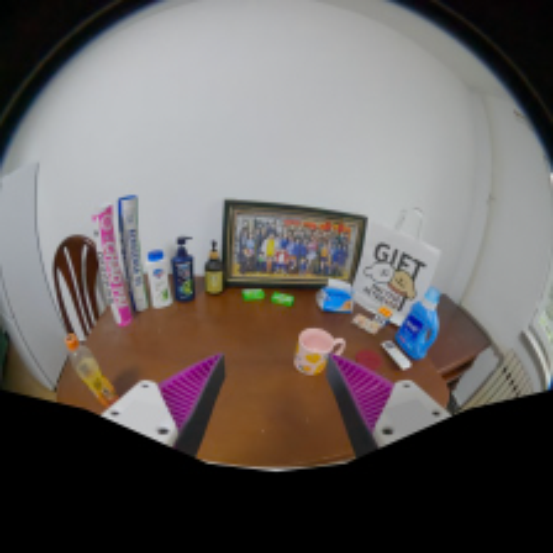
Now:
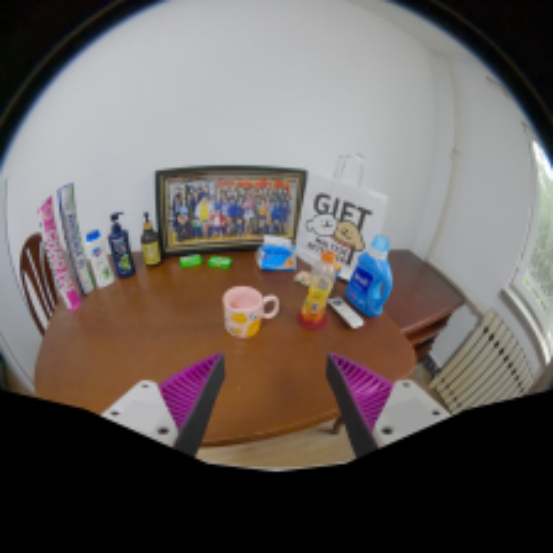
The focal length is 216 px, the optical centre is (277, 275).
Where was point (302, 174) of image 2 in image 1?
[362, 220]
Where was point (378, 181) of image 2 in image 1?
[425, 228]
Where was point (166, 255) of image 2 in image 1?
[228, 285]
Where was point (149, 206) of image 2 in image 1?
[216, 234]
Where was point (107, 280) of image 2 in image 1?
[164, 302]
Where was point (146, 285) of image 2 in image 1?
[209, 313]
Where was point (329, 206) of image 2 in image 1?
[388, 255]
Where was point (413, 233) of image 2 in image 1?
[450, 277]
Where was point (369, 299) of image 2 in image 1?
[416, 344]
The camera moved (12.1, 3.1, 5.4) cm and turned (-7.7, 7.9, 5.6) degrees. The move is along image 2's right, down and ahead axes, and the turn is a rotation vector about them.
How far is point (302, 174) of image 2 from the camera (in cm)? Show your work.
Same point in image 1: (362, 220)
Lens distortion: too large to triangulate
Depth: about 84.1 cm
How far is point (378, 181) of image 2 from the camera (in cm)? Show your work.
Same point in image 1: (425, 228)
Lens distortion: too large to triangulate
Depth: about 102.6 cm
